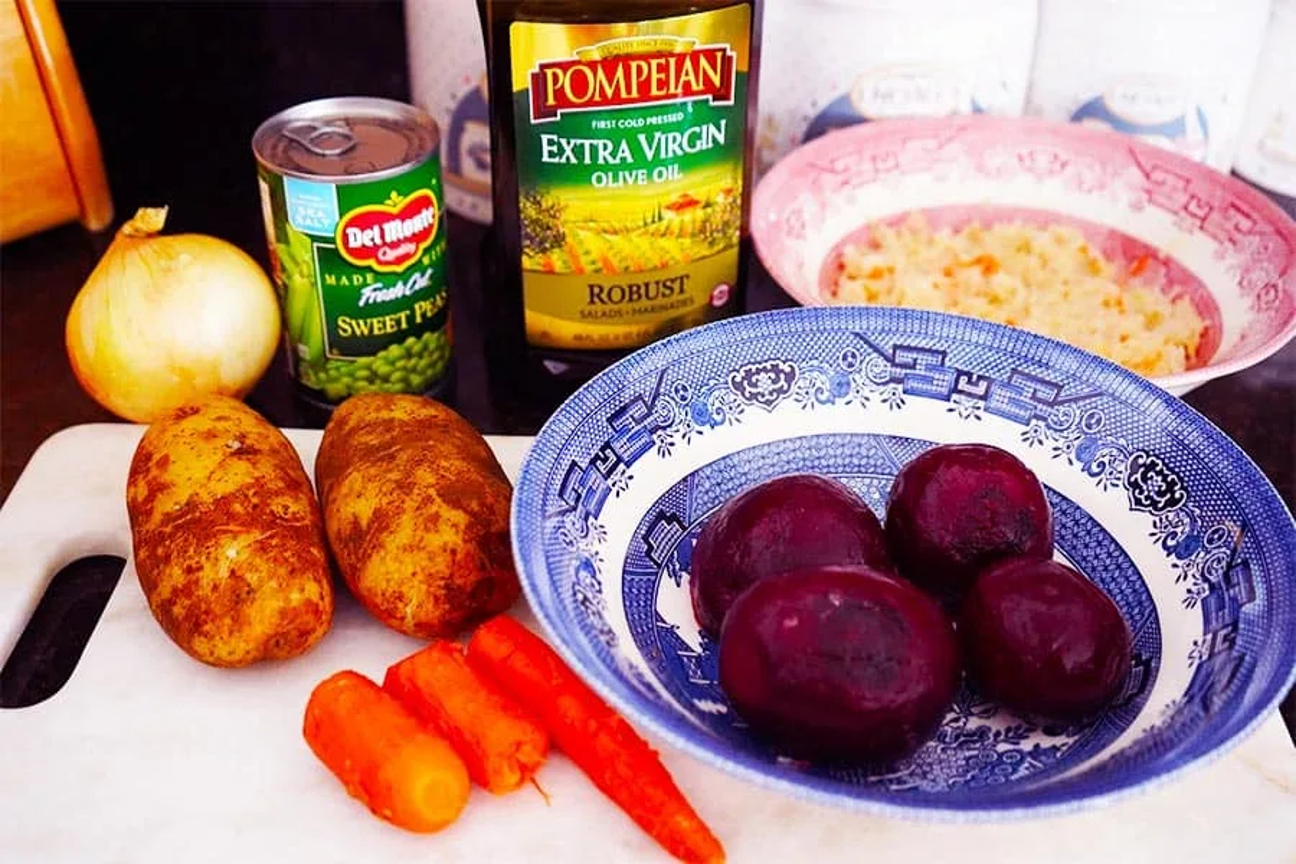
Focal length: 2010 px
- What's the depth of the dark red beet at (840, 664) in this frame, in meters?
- approximately 0.603 m
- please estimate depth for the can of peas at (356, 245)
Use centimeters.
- approximately 76.1 cm
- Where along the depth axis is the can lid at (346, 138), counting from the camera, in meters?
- approximately 0.775 m
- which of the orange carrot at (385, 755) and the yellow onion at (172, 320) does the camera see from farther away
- the yellow onion
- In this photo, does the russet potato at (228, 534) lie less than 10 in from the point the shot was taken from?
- no
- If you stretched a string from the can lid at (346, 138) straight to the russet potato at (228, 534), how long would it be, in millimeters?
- approximately 174 mm
